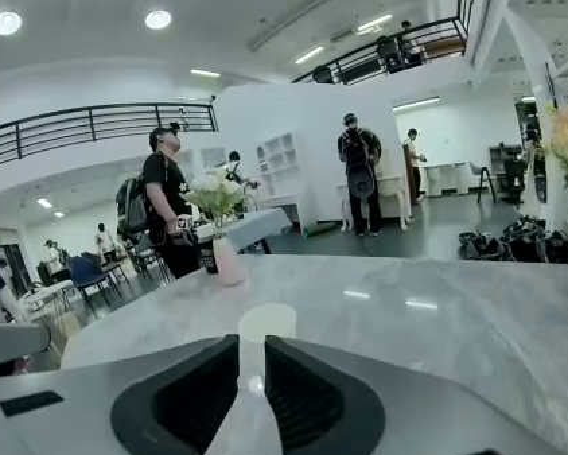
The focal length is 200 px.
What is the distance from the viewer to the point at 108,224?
3.925 meters

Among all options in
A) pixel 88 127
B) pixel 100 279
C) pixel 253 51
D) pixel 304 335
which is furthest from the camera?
pixel 253 51

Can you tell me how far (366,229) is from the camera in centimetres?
308.8

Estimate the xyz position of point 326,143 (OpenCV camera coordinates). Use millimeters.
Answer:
(770, -1477, 3504)

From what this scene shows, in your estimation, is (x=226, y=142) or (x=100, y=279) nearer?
(x=100, y=279)

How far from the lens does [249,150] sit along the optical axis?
437.8 centimetres

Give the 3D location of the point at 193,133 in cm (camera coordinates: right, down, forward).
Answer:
(-215.2, -234.0, 443.9)

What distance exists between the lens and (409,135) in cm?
414.4

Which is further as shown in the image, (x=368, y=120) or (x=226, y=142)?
(x=226, y=142)

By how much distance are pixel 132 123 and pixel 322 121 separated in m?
3.966

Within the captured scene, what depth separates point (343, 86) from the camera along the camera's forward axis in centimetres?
318.4

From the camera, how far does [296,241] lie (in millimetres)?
3377

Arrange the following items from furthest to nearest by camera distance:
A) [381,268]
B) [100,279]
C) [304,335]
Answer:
1. [100,279]
2. [381,268]
3. [304,335]

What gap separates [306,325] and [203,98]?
6.368 metres

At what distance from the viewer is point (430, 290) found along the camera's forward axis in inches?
12.81

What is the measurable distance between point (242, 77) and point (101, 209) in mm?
5714

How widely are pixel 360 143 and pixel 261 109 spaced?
2385mm

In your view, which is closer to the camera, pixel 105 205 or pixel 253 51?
pixel 105 205

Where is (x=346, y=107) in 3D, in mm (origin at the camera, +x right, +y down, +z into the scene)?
(1111, -2039, 3226)

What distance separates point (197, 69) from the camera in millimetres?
4467

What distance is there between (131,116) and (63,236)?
10.593ft

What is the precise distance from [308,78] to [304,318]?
250.90 inches

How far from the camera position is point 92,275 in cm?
217.0
